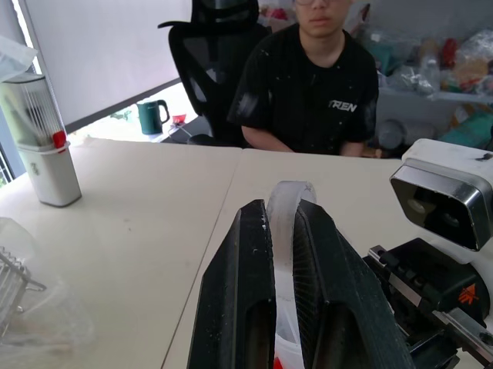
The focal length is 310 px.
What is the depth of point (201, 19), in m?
1.112
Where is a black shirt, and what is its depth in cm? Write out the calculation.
Position in the image: (308, 85)
Edges: (241, 79), (377, 101)
Size in the image = √((377 - 241)² + (101 - 79)²) = 138 px
Actual size ≈ 43.5 cm
Depth = focal length · actual size / size in the image = 310 · 43.5 / 138 = 97.7 cm
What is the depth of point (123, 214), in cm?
45.5
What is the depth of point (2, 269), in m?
0.262
